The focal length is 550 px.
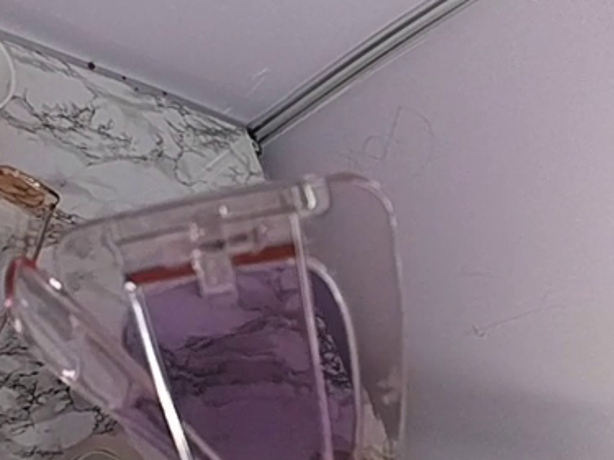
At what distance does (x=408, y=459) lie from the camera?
0.73m

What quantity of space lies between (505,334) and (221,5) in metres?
0.56

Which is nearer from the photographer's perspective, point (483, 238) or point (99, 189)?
point (99, 189)

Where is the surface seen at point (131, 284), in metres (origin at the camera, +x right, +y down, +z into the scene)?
(-0.026, 0.008, 0.079)

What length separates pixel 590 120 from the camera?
2.205 ft

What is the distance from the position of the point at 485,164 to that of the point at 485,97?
0.332 feet

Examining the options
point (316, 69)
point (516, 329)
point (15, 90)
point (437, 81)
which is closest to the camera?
point (15, 90)

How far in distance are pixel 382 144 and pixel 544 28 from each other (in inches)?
11.94

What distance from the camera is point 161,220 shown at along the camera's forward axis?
0.08m

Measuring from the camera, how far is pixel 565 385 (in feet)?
2.11

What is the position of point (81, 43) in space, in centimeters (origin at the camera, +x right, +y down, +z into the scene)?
(-27.4, -22.9, 61.3)

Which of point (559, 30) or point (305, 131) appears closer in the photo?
point (559, 30)

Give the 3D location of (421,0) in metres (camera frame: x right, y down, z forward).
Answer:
(0.172, -0.352, 0.788)

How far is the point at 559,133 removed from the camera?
2.273ft

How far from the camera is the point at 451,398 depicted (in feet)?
2.36

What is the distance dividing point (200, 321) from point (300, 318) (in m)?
0.02

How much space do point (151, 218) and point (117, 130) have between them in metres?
0.57

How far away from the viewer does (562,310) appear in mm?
660

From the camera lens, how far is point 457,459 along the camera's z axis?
699 millimetres

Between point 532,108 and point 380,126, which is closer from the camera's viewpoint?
point 532,108

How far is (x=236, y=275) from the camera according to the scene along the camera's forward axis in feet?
0.28

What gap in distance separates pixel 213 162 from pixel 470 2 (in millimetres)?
458

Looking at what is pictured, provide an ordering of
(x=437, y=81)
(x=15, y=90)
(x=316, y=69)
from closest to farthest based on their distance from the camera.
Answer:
(x=15, y=90) < (x=437, y=81) < (x=316, y=69)
